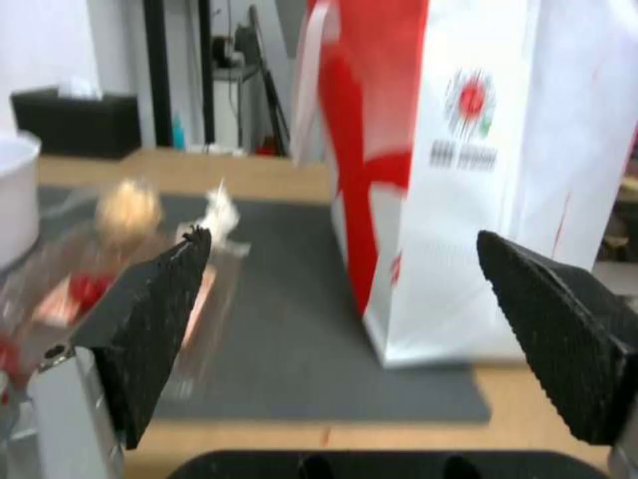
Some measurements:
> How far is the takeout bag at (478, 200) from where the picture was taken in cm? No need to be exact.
28
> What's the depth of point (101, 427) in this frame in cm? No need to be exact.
6
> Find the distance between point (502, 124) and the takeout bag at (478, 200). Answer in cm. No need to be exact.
5
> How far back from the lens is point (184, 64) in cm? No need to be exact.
123
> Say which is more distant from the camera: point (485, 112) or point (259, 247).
point (259, 247)
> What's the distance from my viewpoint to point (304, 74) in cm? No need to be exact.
31
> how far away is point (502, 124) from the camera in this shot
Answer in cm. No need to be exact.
27
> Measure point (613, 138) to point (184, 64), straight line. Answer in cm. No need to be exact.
129
